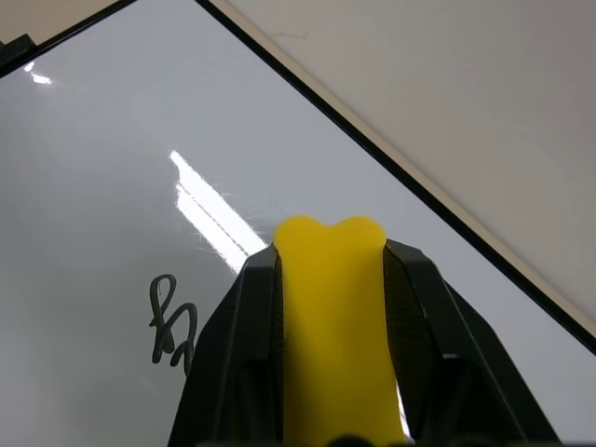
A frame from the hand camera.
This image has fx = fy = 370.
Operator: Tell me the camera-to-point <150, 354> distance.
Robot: 11.0 cm
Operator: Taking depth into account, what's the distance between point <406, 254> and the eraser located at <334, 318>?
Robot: 2.3 cm
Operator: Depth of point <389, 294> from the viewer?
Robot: 8.7 cm
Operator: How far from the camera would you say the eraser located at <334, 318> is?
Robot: 9.0 cm
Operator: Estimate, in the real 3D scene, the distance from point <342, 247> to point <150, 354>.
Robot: 6.7 cm
